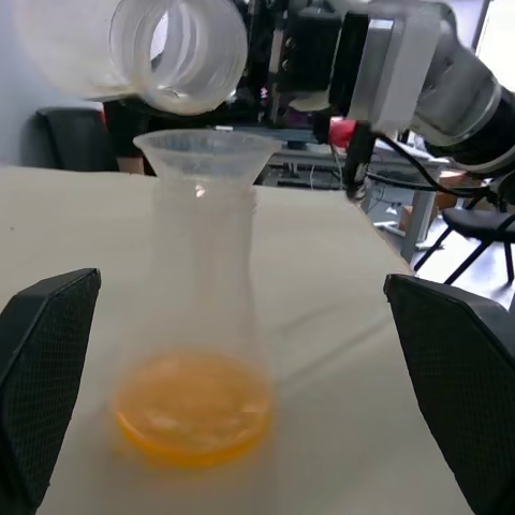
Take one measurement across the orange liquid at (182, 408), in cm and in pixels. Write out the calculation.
True size ≈ 8.5 cm
Edges: (115, 408), (270, 408)
Size in the image = 270 - 115 = 155 px
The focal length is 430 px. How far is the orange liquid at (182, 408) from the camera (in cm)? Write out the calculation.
Depth = focal length × true size / size in the image = 430 × 8.5 / 155 = 23.6 cm
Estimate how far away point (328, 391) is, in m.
0.258
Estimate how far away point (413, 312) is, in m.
0.088
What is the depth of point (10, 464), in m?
0.060
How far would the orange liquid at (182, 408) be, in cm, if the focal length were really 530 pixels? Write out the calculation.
Depth = focal length × true size / size in the image = 530 × 8.5 / 155 = 29.1 cm
